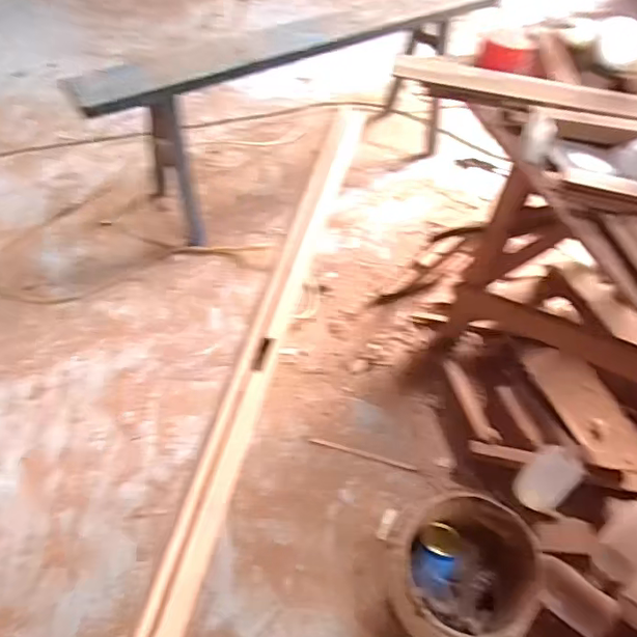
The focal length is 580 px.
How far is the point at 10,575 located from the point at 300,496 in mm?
621

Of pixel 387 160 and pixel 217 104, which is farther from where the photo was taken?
pixel 217 104

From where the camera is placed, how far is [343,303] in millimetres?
1686

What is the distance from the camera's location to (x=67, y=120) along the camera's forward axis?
2.06 meters

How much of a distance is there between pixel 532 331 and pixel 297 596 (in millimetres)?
813

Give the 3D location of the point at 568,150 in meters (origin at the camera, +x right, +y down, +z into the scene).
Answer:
(0.449, -0.302, 1.051)

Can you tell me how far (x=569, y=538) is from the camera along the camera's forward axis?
1296 mm

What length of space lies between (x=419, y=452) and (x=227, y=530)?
1.618ft

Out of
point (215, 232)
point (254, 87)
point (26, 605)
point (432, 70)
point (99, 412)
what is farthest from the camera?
point (254, 87)

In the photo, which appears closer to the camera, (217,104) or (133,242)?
(133,242)

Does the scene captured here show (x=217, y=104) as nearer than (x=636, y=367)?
No

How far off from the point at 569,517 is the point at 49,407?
1.26m

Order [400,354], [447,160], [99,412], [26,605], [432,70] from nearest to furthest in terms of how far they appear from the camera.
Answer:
[432,70] → [26,605] → [99,412] → [400,354] → [447,160]

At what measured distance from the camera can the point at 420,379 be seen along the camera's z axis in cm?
152.3

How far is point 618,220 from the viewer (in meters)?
0.91

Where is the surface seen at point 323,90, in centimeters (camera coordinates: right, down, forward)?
(1.8, -86.1, 220.3)

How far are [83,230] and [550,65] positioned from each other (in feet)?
4.51

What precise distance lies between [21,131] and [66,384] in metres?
1.15

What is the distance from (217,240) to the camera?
5.961 feet

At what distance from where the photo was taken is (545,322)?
1.40 meters

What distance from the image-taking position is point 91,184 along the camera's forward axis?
1866 mm

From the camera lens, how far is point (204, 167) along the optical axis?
6.576 feet

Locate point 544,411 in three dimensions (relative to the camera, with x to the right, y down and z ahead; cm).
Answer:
(59.6, 24.5, 154.5)
